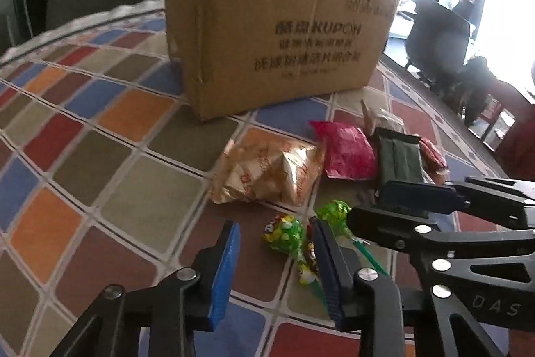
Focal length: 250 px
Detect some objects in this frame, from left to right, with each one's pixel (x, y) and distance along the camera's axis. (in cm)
green wrapped lollipop: [285, 234], 15.1 cm
gold snack package: [286, 171], 16.1 cm
red snack package: [350, 155], 19.9 cm
dark green snack package: [399, 158], 20.4 cm
red snack package: [435, 162], 22.8 cm

